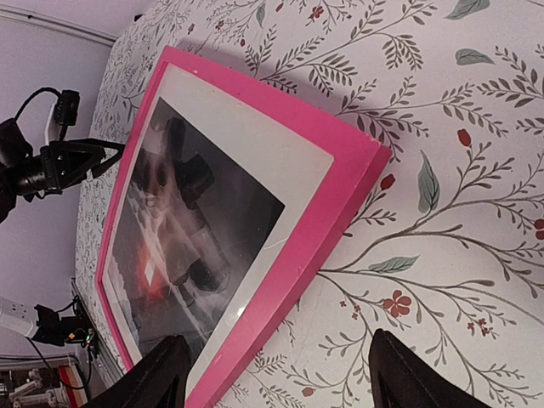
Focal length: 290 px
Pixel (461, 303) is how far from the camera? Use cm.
about 12.0 cm
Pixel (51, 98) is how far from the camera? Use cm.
about 60.3 cm
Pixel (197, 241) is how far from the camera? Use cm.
about 25.0 cm
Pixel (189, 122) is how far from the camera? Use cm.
about 27.6 cm
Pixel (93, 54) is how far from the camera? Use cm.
about 66.4 cm
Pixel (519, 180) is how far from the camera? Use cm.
about 10.5 cm
